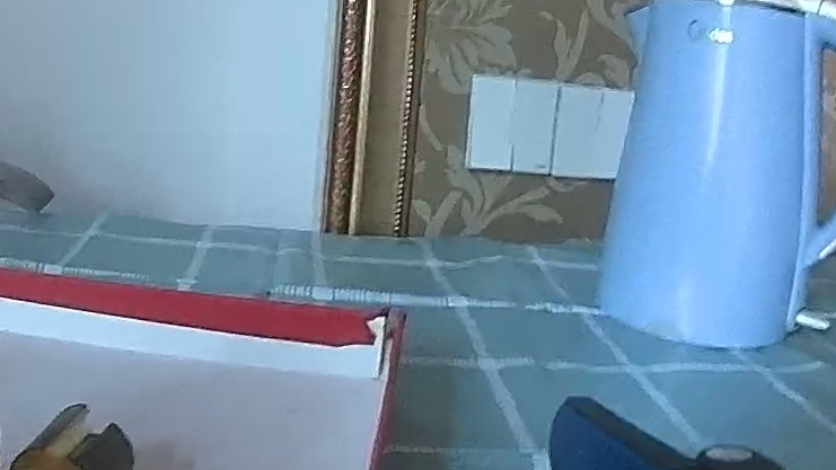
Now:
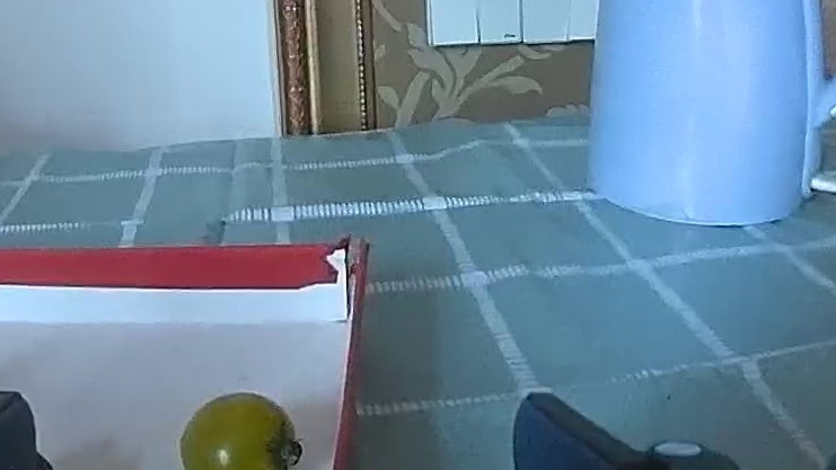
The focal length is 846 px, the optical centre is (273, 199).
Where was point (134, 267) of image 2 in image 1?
[197, 310]
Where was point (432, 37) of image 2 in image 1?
[469, 160]
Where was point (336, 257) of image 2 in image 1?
[376, 323]
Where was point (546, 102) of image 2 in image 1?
[565, 231]
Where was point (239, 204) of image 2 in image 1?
[283, 280]
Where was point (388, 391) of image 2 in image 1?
[409, 437]
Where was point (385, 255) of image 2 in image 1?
[413, 334]
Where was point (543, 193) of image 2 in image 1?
[554, 304]
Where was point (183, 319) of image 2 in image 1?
[235, 361]
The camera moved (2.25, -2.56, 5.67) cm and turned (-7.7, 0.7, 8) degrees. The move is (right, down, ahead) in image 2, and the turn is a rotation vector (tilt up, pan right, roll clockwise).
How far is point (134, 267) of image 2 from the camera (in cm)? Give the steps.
Match in image 1: (197, 310)
Lens distortion: small
Without the rotation = (197, 310) rotated by (7.7, -0.7, -8) degrees = (196, 206)
Shift in x = 196 - 134 = 62 px
Pixels from centre = 196 - 273 = -77 px
Depth = (focal length * move right - pixels from centre * move ahead) / shift = (846 * 2.25 - (-77) * 5.67) / 62 = (1903.5 - (-436.59)) / 62 = 2340.09 / 62 = 37.7 cm
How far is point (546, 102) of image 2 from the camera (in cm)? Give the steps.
Match in image 1: (565, 231)
Lens distortion: too large to triangulate
Depth ≈ 74.4 cm
